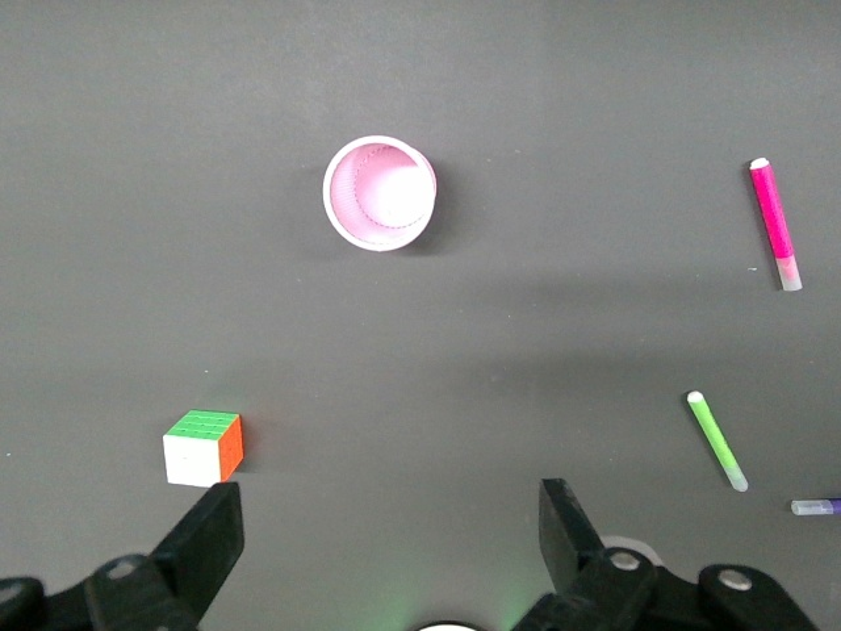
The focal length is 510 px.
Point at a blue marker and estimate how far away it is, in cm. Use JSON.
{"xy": [802, 506], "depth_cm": 56.2}
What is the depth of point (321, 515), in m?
0.63
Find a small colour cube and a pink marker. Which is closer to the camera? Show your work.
Small colour cube: pixel (203, 446), depth ~ 54.2 cm
Pink marker: pixel (764, 178), depth ~ 46.0 cm
Comparison: 46.0 < 54.2
Closer to the camera: pink marker
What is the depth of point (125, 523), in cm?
65.7
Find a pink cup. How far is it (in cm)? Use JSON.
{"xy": [377, 180], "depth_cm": 49.3}
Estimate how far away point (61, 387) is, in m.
0.60
